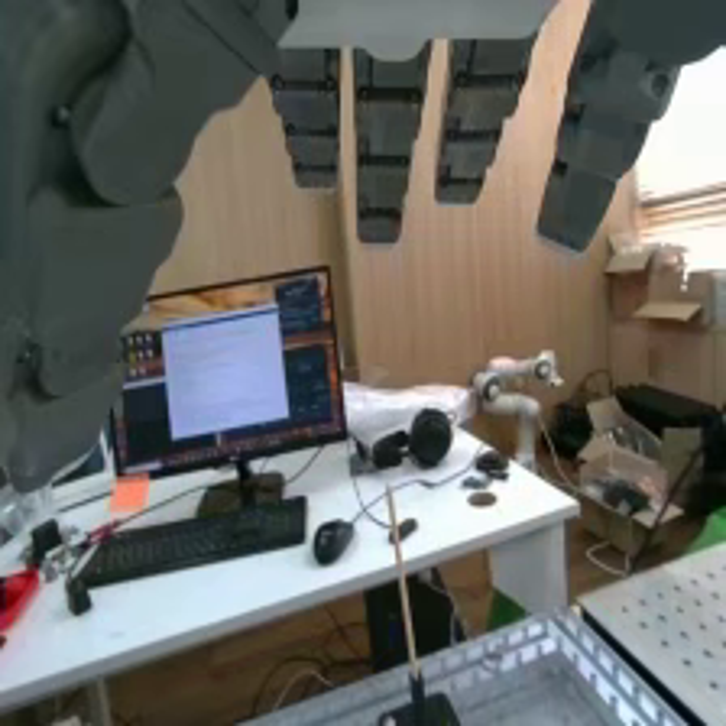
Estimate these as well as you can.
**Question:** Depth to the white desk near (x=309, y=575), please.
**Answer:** About 75.0 cm

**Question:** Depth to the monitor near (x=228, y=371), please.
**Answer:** About 102.2 cm

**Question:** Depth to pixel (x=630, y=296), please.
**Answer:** About 290.1 cm

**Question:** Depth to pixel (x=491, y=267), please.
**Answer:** About 276.1 cm

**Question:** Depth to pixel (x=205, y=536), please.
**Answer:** About 88.5 cm

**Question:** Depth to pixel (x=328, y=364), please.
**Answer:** About 104.6 cm

